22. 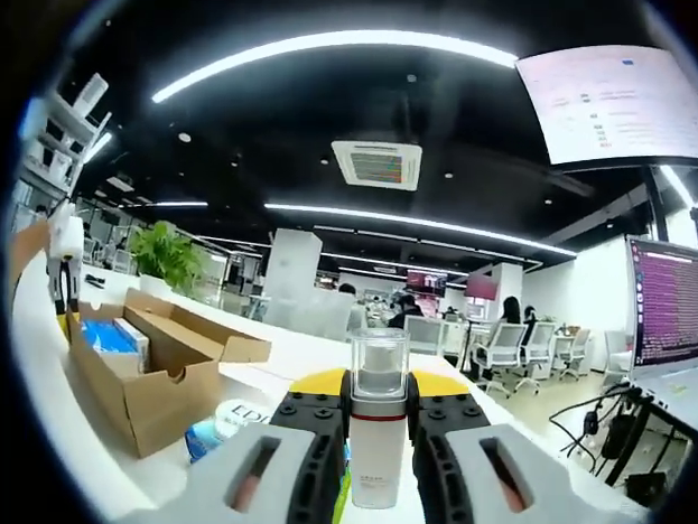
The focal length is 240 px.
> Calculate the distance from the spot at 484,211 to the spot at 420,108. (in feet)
About 6.6 feet
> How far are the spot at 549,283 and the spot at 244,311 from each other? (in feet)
About 21.9 feet
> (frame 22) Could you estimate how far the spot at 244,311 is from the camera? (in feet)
About 15.4 feet
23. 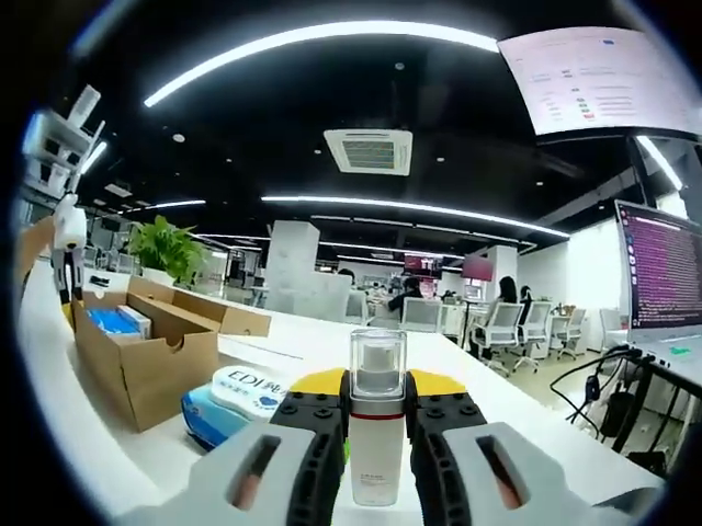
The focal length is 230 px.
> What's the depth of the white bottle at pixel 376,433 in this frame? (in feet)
About 0.3 feet
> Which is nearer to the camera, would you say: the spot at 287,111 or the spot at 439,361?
The spot at 439,361
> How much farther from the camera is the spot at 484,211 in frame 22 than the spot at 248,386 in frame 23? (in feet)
9.5 feet
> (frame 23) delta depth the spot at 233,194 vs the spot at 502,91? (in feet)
About 7.8 feet
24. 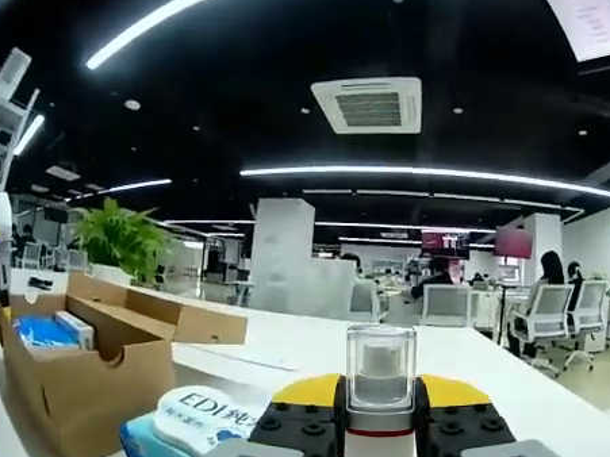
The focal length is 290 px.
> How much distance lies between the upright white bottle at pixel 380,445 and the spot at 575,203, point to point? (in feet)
About 17.8 feet
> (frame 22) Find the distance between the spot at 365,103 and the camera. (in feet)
About 6.1 feet
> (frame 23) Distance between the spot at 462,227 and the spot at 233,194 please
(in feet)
About 15.1 feet
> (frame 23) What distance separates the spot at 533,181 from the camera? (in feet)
About 8.3 feet
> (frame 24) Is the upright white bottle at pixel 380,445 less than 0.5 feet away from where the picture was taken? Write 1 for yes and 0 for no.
1
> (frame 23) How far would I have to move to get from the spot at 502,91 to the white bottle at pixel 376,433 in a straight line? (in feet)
About 8.1 feet
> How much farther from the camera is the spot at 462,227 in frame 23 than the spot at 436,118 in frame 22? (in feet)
8.5 feet
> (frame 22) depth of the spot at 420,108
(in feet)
About 5.8 feet
